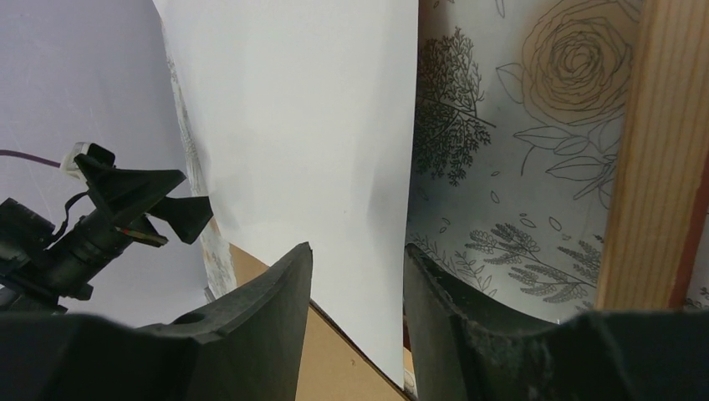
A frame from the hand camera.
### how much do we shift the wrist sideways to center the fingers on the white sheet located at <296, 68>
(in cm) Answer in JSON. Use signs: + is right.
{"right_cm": -4.0}

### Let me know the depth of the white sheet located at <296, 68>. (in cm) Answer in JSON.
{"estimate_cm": 24.0}

